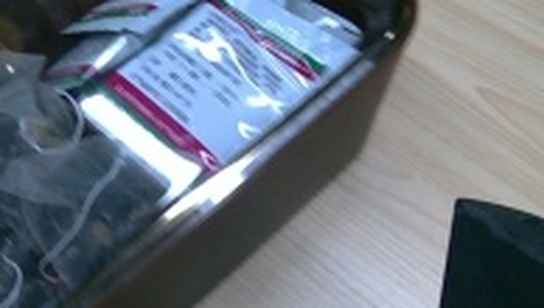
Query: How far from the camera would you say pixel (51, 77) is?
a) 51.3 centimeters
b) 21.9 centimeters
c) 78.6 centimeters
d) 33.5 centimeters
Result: b) 21.9 centimeters
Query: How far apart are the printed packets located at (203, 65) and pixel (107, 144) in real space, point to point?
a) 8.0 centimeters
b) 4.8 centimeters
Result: b) 4.8 centimeters
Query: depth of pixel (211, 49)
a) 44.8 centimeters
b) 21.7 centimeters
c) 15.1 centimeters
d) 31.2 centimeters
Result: b) 21.7 centimeters
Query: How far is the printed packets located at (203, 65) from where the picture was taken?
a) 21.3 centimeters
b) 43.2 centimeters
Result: a) 21.3 centimeters
